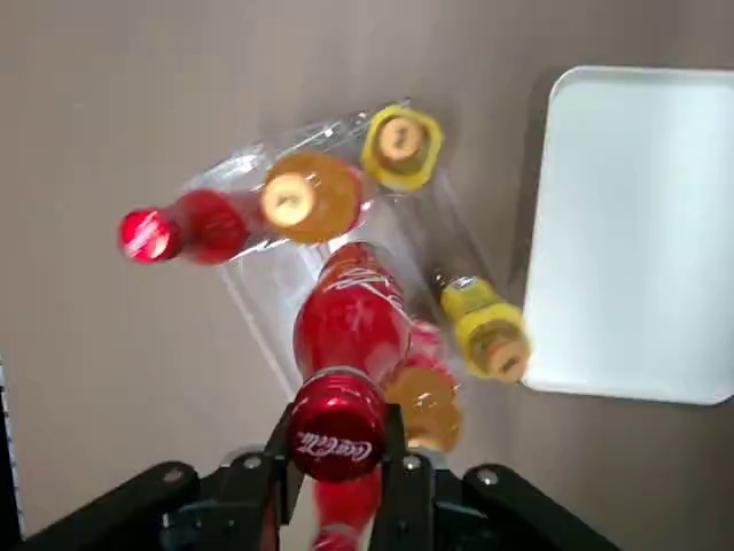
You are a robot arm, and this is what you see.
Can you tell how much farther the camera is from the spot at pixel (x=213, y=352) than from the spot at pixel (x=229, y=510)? Roughly 20.0 inches.
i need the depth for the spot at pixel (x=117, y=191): Roughly 22.2 inches.
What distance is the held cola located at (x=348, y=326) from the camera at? Roughly 6.8 inches.
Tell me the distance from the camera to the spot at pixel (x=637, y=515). Roughly 22.9 inches.
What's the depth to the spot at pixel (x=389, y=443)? Roughly 4.8 inches.
